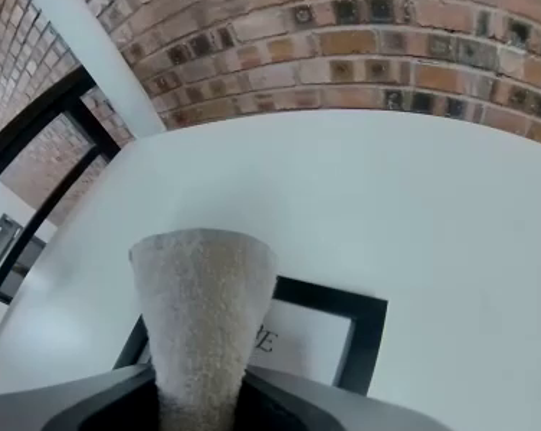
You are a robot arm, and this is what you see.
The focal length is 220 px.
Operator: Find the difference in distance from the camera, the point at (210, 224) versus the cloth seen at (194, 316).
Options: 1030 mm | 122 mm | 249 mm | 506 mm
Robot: 122 mm
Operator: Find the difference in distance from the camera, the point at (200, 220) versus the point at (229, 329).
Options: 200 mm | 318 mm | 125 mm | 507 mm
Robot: 125 mm
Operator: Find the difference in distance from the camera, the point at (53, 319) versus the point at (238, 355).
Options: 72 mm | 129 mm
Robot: 72 mm
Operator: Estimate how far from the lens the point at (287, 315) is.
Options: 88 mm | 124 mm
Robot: 124 mm
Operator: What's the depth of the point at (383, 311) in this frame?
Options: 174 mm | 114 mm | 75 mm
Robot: 114 mm
